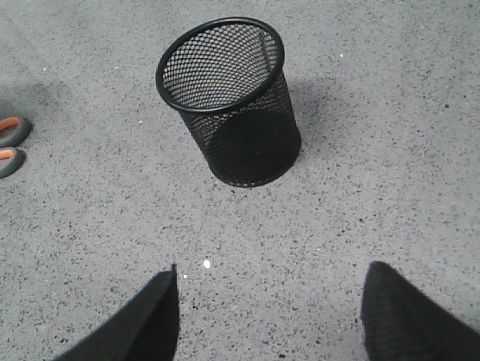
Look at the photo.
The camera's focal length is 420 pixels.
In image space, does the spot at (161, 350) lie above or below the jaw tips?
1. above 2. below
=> 2. below
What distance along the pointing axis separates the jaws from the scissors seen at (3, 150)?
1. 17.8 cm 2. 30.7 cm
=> 2. 30.7 cm
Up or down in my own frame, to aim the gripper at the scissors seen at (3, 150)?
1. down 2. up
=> 1. down
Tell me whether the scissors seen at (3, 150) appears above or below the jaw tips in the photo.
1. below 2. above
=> 2. above
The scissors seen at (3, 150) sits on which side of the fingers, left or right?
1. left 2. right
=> 1. left
